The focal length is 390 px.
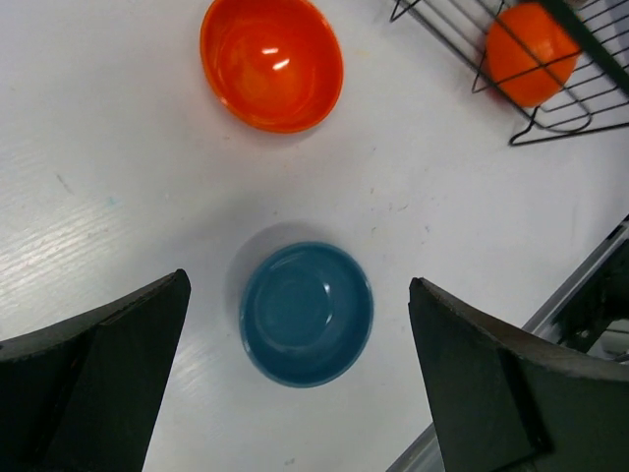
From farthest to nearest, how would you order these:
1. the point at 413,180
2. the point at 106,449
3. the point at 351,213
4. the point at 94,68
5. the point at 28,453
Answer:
the point at 413,180 > the point at 351,213 > the point at 94,68 > the point at 106,449 > the point at 28,453

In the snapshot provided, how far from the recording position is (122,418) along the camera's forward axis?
0.327 feet

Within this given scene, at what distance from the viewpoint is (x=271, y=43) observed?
0.310m

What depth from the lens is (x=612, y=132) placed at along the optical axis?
1.834ft

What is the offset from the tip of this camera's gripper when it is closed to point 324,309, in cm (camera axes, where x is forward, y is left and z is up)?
(20.3, -1.7, -4.7)

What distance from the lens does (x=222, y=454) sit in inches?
12.62

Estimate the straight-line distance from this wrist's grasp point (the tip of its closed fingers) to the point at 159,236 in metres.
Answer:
0.192

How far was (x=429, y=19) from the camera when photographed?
41.4 centimetres

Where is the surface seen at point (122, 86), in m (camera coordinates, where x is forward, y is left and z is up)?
(0.291, 0.146, 0.116)

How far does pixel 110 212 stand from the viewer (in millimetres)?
288

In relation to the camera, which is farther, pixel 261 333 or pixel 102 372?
pixel 261 333

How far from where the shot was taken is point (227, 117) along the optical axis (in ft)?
1.063

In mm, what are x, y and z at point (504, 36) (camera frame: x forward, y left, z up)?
(399, -201, 211)

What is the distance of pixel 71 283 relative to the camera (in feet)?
0.907

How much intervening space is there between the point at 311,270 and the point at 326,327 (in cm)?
5.5

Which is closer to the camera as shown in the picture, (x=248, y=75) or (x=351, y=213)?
(x=248, y=75)

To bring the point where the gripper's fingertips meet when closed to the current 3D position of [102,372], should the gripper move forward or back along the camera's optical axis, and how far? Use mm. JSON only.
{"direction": "back", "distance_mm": 59}

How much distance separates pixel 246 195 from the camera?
331 mm

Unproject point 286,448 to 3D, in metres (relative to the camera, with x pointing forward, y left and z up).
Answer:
(0.344, 0.024, -0.190)

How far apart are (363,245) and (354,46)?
19.5 cm

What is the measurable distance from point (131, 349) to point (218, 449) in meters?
0.262

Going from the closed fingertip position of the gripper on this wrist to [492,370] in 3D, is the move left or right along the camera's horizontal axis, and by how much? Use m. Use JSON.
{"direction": "right", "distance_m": 0.043}

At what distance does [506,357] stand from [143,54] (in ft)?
1.071

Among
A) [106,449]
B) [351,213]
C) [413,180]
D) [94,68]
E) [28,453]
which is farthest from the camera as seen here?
[413,180]

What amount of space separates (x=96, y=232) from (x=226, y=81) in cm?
15.0

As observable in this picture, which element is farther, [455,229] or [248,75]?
[455,229]

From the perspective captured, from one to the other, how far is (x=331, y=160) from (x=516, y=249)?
27.0cm
